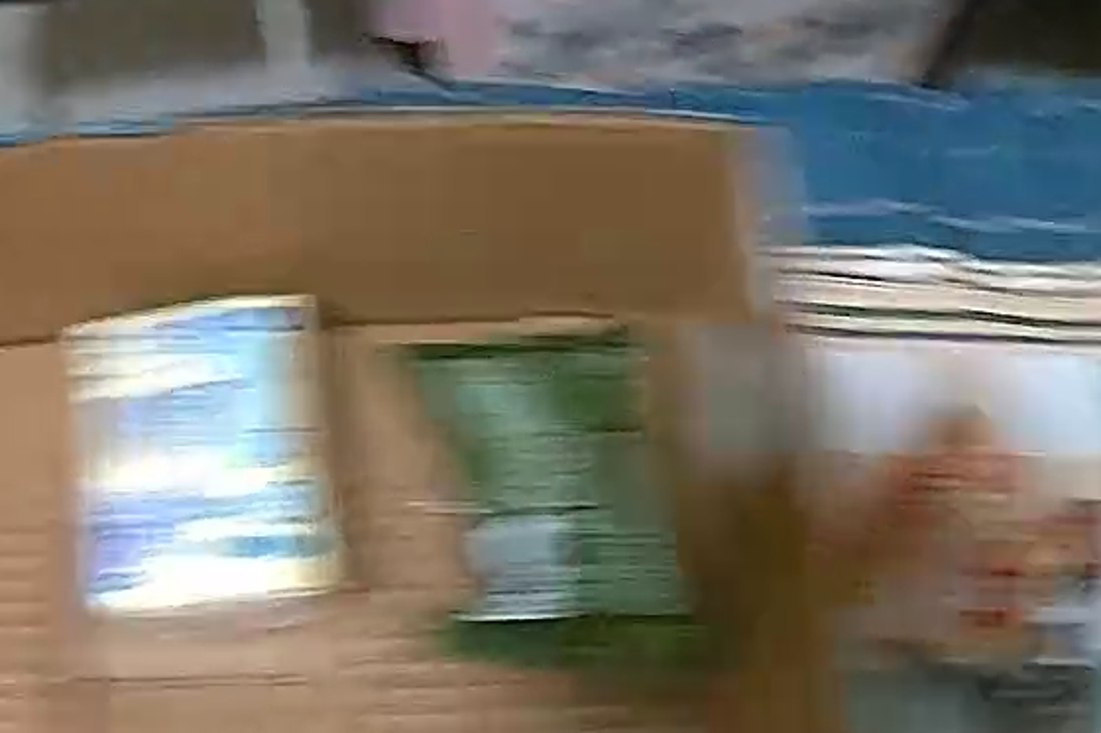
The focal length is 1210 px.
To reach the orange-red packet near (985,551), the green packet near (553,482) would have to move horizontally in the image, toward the right.
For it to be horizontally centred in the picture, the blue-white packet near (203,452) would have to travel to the right.
